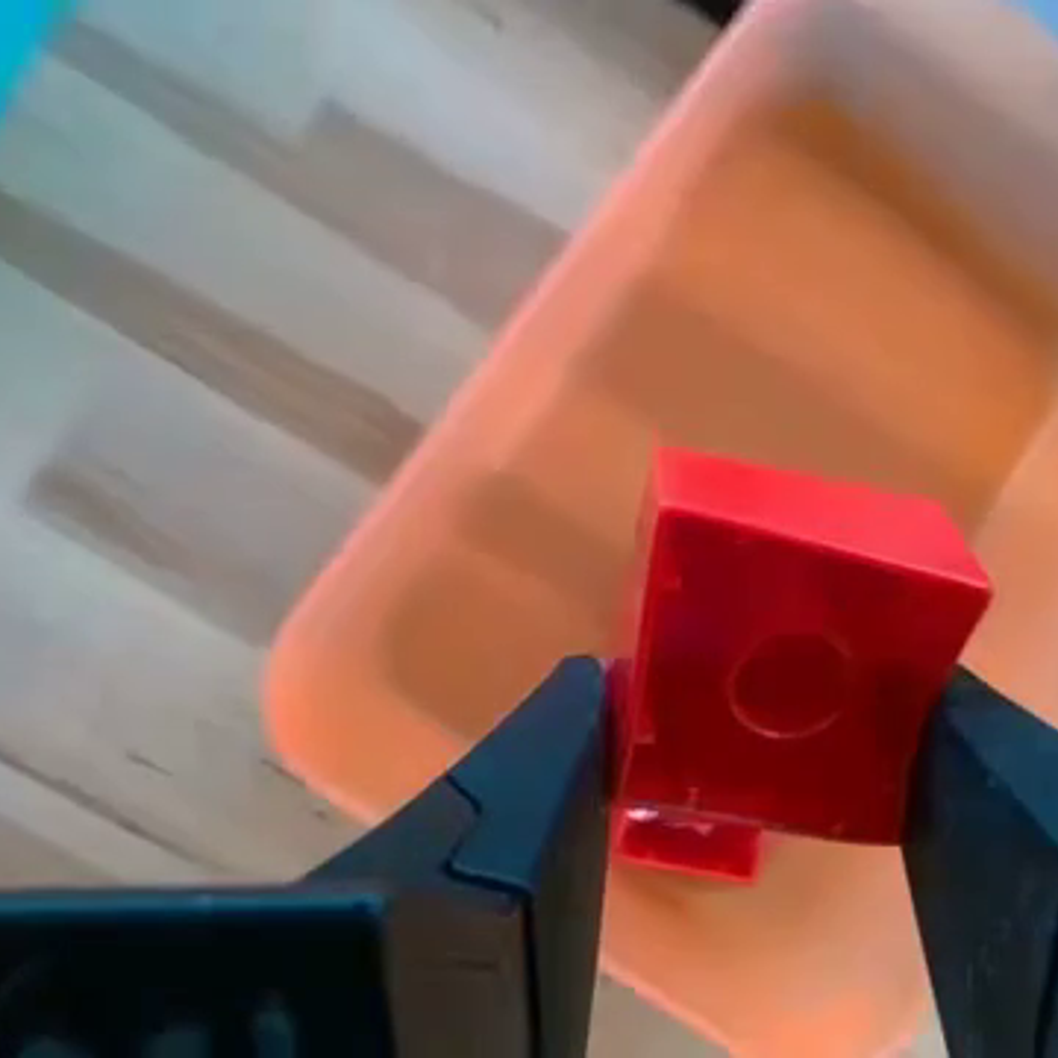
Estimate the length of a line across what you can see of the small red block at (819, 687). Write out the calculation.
Real span: about 2.8 cm
Edges: (633, 652), (930, 709)
Span in the image = sqrt((930 - 633)^2 + (709 - 652)^2) = 302 px
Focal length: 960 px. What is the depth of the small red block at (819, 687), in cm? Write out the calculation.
Depth = focal length * real span / span in the image = 960 * 2.8 / 302 = 8.9 cm
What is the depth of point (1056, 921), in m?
0.06
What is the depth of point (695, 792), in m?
0.09
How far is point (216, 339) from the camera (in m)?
0.21
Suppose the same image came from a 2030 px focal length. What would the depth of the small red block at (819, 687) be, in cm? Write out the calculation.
Depth = focal length * real span / span in the image = 2030 * 2.8 / 302 = 18.8 cm
